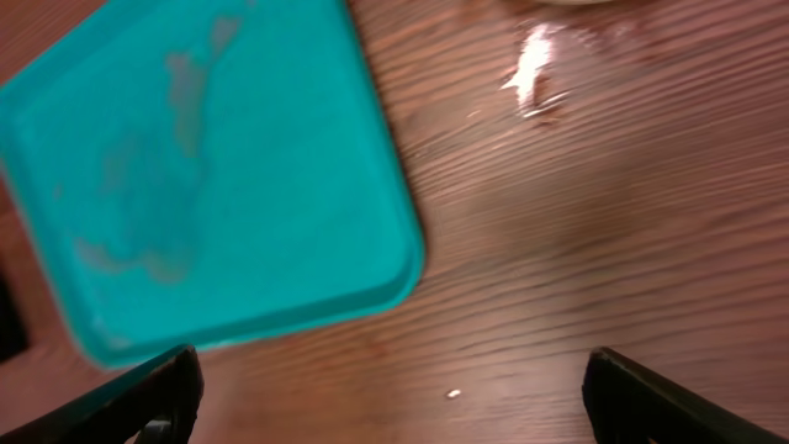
Query: lateral offset of the turquoise tray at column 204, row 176 from the end effector's fingertips.
A: right by 6.3 inches
B: left by 6.3 inches
Result: B
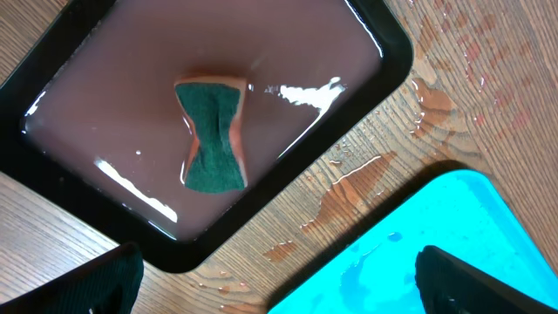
Query: lateral offset of the dark green sponge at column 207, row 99 from the end effector's fingertips.
A: right by 2.0 inches
B: left by 2.0 inches
Result: B
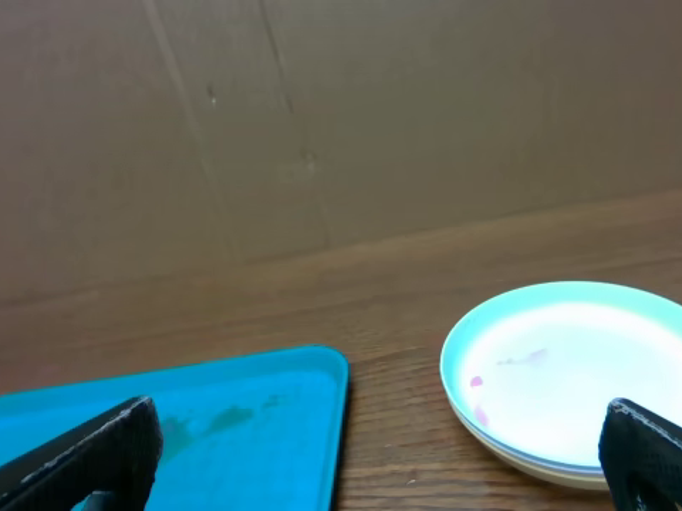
Query: lateral offset of the turquoise tray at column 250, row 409 from the end effector's fingertips.
A: right by 4.2 inches
B: left by 4.2 inches
Result: B
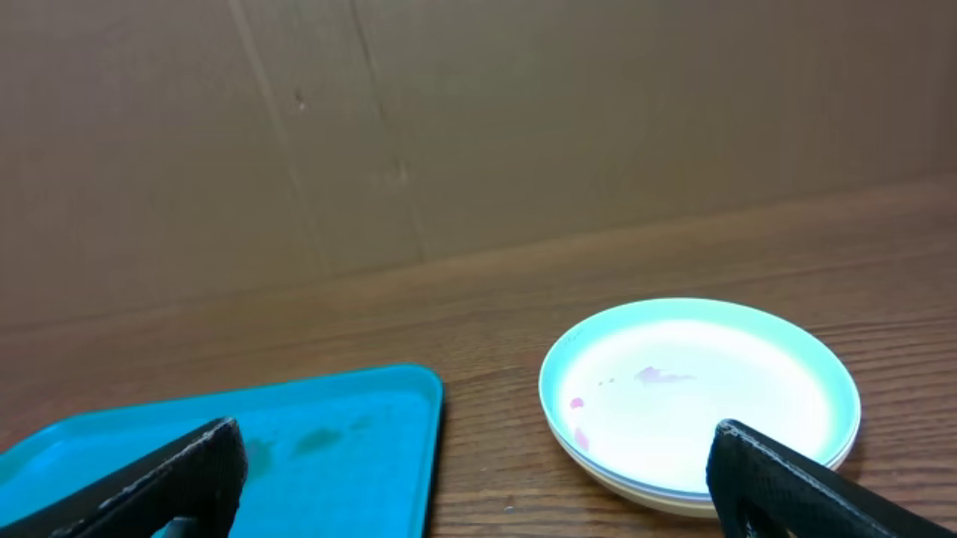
Query: lateral offset of the turquoise tray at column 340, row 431 from the end effector's fingertips.
A: right by 4.2 inches
B: left by 4.2 inches
Result: B
